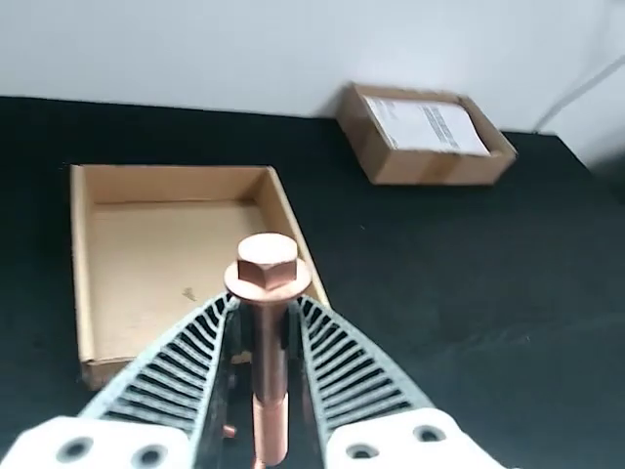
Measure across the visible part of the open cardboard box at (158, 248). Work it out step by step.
Physical span ~ 17.0 cm
Endpoints: (74, 280), (287, 201)
Apparent span = sqrt((287 - 74)**2 + (280 - 201)**2) = 227 px
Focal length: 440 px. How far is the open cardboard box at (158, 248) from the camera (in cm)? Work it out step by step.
Distance = focal length * physical span / apparent span = 440 * 17.0 / 227 = 33.0 cm
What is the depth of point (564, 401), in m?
0.402
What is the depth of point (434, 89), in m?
0.592
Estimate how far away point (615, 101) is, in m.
0.749
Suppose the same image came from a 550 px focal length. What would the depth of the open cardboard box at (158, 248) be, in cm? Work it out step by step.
Distance = focal length * physical span / apparent span = 550 * 17.0 / 227 = 41.2 cm
